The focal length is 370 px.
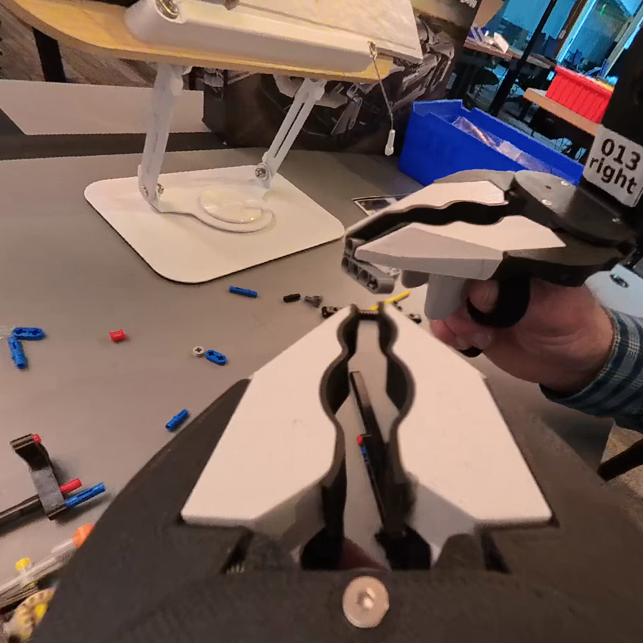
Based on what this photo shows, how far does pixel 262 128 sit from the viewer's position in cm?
55.0

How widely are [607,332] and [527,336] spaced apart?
2.31 inches

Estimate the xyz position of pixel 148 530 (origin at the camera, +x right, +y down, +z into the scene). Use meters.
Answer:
(-0.028, 0.035, 0.063)

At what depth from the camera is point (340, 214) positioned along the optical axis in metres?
0.489

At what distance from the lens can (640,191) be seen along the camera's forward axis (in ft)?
0.587

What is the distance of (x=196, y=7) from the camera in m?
0.239

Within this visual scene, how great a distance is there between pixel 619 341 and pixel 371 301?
8.50 inches

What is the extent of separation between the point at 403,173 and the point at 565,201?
1.629 feet

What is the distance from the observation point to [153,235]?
366mm

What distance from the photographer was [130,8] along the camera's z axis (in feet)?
0.760

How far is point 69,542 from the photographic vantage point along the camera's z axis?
17.5 cm

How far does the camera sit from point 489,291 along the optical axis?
177 millimetres

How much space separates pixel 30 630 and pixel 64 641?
0.158 metres

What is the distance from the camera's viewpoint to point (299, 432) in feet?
0.259

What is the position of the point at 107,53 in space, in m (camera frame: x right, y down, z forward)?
(-0.114, -0.147, 0.234)

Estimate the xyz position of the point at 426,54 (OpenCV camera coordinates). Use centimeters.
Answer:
(17.1, -41.1, 58.3)
